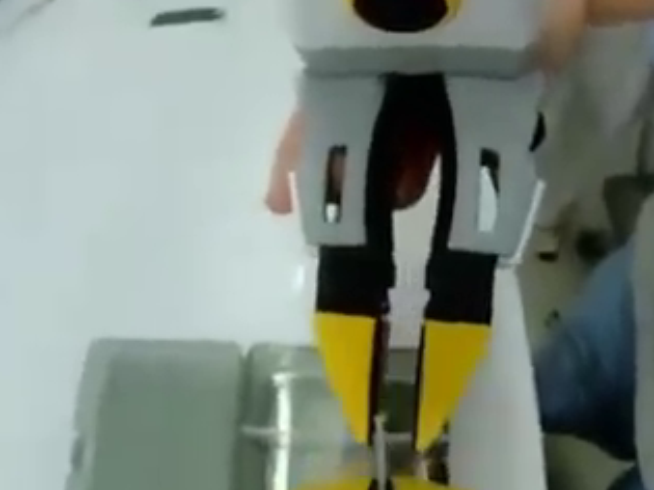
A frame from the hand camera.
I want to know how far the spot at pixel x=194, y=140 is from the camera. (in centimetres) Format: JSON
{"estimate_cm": 42.8}
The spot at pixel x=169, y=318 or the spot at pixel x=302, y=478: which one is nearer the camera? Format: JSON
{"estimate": "spot at pixel x=302, y=478"}
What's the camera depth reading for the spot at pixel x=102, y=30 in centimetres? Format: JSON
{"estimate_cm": 60.9}
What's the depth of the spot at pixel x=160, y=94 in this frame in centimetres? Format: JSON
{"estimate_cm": 47.9}
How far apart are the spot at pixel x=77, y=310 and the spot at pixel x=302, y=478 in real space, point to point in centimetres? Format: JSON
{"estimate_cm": 22.4}
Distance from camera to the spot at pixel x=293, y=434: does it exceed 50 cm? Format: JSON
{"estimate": false}
